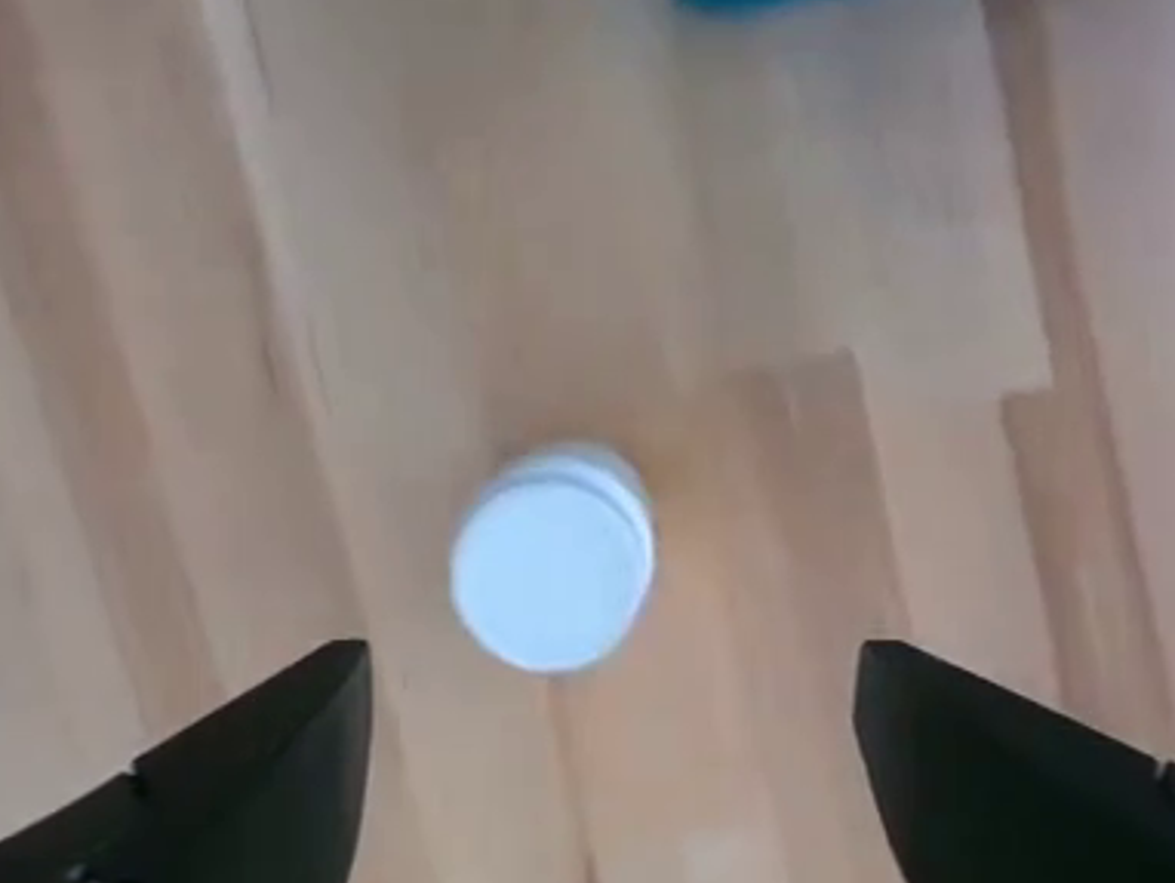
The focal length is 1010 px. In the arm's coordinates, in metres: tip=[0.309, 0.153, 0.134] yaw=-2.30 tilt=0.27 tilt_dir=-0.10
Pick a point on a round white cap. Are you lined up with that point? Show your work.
Round white cap: at (552, 549)
Going straight down, the gripper lands at: (678, 517)
Error right in the picture ≈ -0.020 m
Error up in the picture ≈ 0.003 m
Picture right, in the arm's axes = (cos(yaw), sin(yaw)) = (cos(-2.30), sin(-2.30)) = (-0.666, -0.746)
Picture up, in the arm's axes = (-sin(yaw), cos(yaw)) = (0.746, -0.666)
Move = error right × picture right + error up × picture up = -0.020 × (-0.666, -0.746) + 0.003 × (0.746, -0.666) = (0.016, 0.013) m
Goal = tip + move = (0.309, 0.153) + (0.016, 0.013) = (0.325, 0.166) m
Length of the move = √(0.016² + 0.013²) = 0.021 m
Lined up (within 0.02 m)? 0.021 ≥ 0.02, so no
